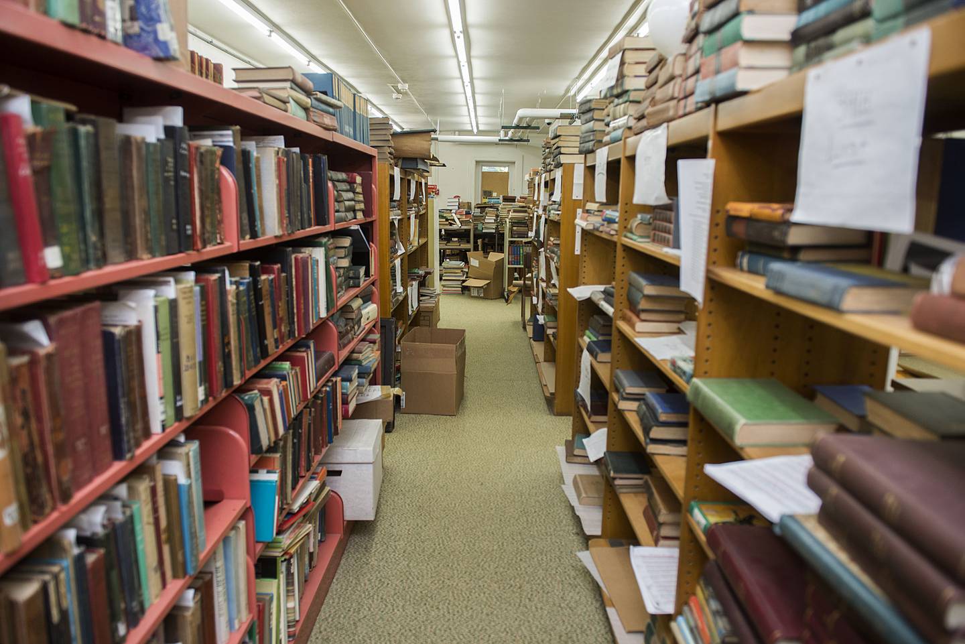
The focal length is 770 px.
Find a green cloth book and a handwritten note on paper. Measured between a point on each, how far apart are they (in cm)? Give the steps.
Green cloth book: at (758, 411), depth ≈ 130.4 cm
Handwritten note on paper: at (864, 137), depth ≈ 92.0 cm
Offset in the image plane ≈ 37.0 cm
Depth offset = 130.4 - 92.0 = 38.4 cm
Total distance = √(offset in the image plane² + depth offset²) = √(37.0² + 38.4²) = 53.3 cm
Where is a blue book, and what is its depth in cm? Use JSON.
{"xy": [846, 287], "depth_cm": 94.9}
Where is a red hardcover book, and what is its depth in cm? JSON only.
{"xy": [72, 390], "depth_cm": 105.9}
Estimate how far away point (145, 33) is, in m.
1.20
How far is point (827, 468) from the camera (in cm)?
97.5
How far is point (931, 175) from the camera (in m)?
1.13
